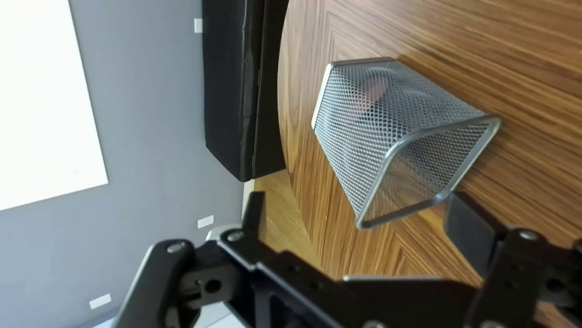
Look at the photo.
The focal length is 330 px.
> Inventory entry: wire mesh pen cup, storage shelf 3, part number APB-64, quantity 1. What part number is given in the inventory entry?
The part number is APB-64.
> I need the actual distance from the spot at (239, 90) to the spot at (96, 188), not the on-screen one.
About 1.10 metres
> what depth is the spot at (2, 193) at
About 1.71 metres
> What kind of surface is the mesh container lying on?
A brown wood-grain tabletop
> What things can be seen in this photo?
A mesh container, a table, a black box-like object and gripper parts
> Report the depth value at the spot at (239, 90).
About 1.69 metres
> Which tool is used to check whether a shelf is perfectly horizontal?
A spirit level
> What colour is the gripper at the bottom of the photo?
Black
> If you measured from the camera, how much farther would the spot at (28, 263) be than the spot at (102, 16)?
About 0.48 metres
